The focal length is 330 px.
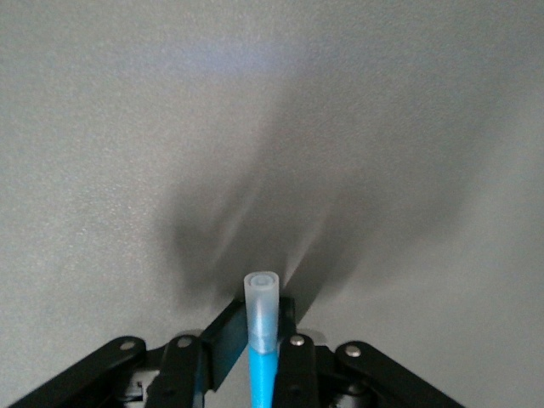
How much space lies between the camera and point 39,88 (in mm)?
110

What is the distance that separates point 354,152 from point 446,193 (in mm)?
47

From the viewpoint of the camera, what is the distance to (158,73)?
0.114 metres

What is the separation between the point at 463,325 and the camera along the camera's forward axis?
0.169 metres

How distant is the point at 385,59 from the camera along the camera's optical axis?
4.80 inches

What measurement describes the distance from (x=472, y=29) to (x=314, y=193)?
85mm

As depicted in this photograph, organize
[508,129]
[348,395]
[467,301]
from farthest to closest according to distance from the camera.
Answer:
[467,301]
[508,129]
[348,395]

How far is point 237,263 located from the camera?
14.1cm

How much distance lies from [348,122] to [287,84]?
0.028 meters

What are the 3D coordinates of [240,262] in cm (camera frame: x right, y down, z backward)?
(-1.4, 2.4, -14.1)

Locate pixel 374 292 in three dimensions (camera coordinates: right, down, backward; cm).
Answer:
(4.7, 4.1, -15.5)

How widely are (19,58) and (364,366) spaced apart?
5.86 inches

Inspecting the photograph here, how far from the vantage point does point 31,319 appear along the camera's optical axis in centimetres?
13.7

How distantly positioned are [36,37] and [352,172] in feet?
0.393

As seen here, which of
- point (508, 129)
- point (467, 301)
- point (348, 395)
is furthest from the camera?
point (467, 301)

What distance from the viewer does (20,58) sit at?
0.351 feet

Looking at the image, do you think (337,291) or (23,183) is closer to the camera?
(23,183)

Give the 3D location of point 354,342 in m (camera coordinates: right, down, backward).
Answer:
(0.028, 0.047, -0.113)

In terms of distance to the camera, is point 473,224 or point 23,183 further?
point 473,224

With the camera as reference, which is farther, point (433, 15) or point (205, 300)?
point (205, 300)

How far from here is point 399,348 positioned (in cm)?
16.8

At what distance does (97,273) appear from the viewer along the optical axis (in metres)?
0.134

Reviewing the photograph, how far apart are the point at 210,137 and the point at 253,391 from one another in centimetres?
11.4
